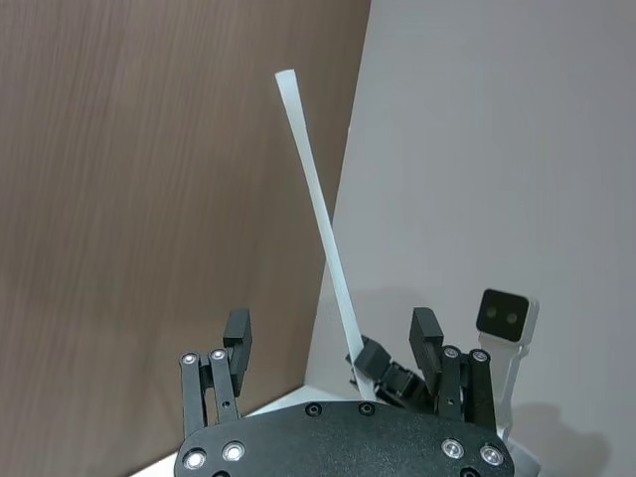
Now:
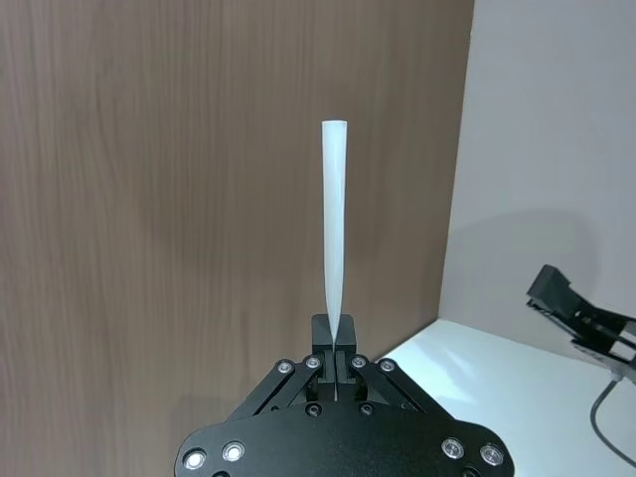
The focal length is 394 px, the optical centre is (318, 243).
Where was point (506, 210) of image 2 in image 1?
[366, 286]
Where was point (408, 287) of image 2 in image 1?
[274, 351]
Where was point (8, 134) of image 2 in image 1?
out of view
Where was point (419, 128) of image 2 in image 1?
[292, 208]
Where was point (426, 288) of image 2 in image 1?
[294, 354]
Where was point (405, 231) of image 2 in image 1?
[274, 297]
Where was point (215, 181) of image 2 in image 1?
[76, 230]
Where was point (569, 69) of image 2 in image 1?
[414, 177]
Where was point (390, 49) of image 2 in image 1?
[267, 139]
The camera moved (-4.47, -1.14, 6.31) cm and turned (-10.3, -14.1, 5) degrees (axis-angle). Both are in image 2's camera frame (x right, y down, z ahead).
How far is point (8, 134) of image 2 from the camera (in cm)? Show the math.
Same point in image 1: out of view, so can't triangulate
Depth by eye ~ 21.8 cm
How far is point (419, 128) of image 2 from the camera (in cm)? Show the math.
Same point in image 1: (292, 208)
Lens distortion: small
With the camera's turn undone = (292, 208) rotated by (10.3, 14.1, -5) degrees = (384, 132)
Parallax in x = 384 - 419 = -35 px
Pixels from centre = 384 - 318 = 66 px
Depth = (focal length * move right - pixels from centre * move ahead) / parallax = (394 * (-4.47) - 66 * 6.31) / (-35) = (-1761.18 - 416.46) / (-35) = -2177.64 / (-35) = 62.2 cm
